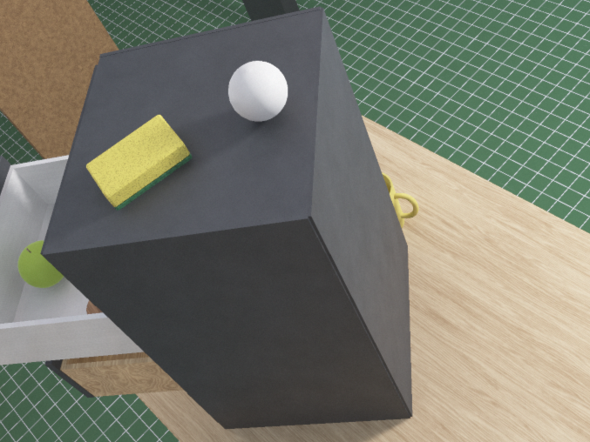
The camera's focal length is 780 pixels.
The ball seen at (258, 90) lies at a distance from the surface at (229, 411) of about 0.60 m.
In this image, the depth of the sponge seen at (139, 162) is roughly 0.88 m.
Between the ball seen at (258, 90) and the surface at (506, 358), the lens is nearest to the ball seen at (258, 90).
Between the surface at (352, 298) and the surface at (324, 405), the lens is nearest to the surface at (352, 298).
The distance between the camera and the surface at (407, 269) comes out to 1.36 m.
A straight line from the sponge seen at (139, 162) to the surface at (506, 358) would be 0.68 m long.
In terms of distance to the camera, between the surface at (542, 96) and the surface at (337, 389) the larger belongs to the surface at (542, 96).
